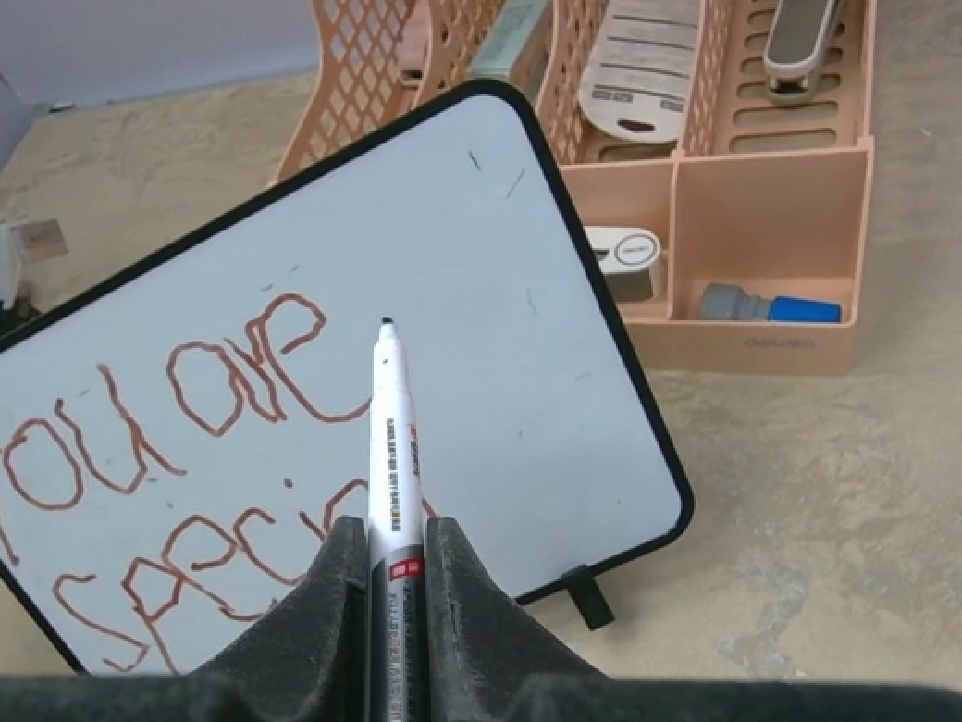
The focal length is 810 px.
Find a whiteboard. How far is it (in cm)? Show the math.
Position in the image: (135, 447)
Edges: (13, 589), (606, 293)
Size in the image = sqrt((606 - 13)^2 + (589 - 293)^2) = 663 px
True size: about 29.5 cm
Distance from the camera = focal length * true size / size in the image = 810 * 29.5 / 663 = 36.0 cm
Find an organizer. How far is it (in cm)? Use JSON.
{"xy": [750, 202], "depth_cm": 38.9}
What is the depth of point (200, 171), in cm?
68.9
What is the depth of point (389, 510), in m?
0.143
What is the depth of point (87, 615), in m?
0.377
